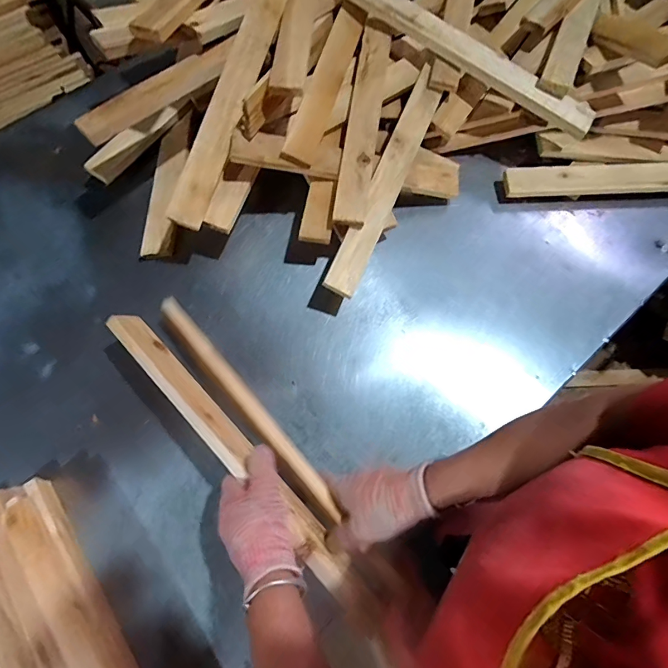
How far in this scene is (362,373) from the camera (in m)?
0.625

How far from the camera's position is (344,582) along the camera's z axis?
0.455 m

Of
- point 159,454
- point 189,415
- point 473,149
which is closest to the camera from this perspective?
point 189,415

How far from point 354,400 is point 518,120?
1.876 feet

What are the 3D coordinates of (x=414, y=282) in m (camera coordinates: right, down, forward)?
(0.138, -0.088, 0.693)

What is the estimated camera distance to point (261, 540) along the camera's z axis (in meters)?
0.412

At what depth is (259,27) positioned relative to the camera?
25.47 inches

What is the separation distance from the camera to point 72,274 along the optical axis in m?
0.677

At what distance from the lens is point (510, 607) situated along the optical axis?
0.699ft

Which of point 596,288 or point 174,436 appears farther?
point 596,288

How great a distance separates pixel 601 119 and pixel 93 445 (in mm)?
1044

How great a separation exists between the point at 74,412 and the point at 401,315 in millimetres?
525

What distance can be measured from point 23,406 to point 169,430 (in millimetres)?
225

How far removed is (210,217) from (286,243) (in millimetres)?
139

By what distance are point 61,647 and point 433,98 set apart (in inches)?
37.02

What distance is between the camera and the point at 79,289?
26.45 inches

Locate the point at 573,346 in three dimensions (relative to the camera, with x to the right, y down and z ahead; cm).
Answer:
(39.2, 2.1, 66.1)

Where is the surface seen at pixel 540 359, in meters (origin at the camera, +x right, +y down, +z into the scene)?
(0.334, 0.041, 0.654)

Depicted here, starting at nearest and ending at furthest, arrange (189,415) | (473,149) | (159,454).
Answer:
(189,415) < (159,454) < (473,149)

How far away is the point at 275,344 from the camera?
64.7 centimetres

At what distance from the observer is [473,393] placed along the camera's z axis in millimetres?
622

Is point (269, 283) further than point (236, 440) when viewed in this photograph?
Yes

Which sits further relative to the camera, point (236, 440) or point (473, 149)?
point (473, 149)
